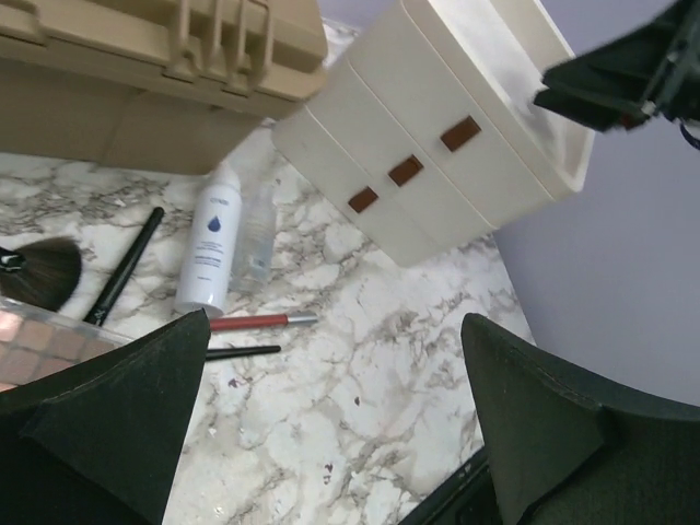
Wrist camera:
To separate the small eyeshadow palette at <42, 341> from the gripper, is it good advice to move the small eyeshadow palette at <42, 341> toward the camera image's left?
Yes.
If the camera had to dodge the thin black brush handle at <98, 314>, which way should it dodge, left or right?
Right.
Would it be wrong to say the gripper is to the right of the thin black brush handle at <98, 314> in the wrist camera image?
No.
